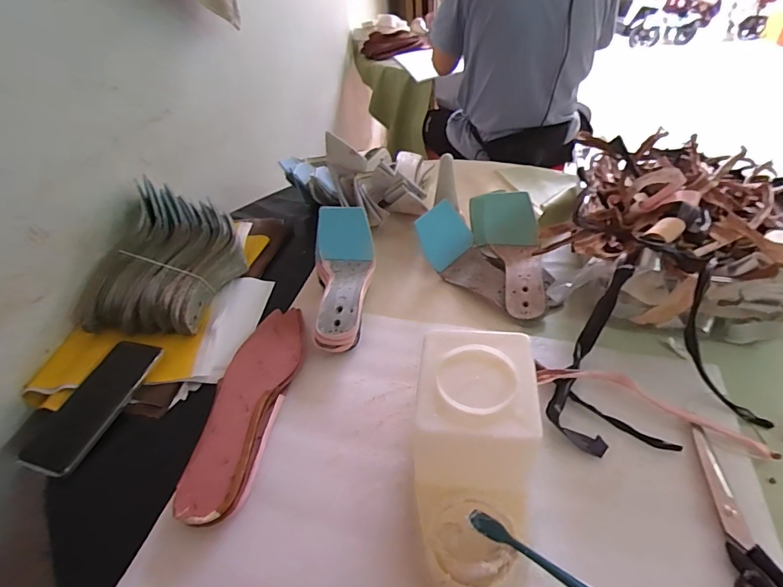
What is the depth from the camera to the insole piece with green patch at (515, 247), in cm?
61.9
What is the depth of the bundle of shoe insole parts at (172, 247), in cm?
63.1
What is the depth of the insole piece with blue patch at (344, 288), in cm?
59.3
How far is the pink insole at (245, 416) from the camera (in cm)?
49.1
